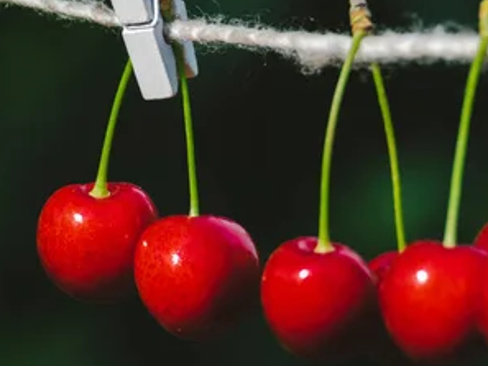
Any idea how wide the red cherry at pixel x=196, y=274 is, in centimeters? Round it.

2 cm

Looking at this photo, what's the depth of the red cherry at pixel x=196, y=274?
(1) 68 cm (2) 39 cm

(2) 39 cm

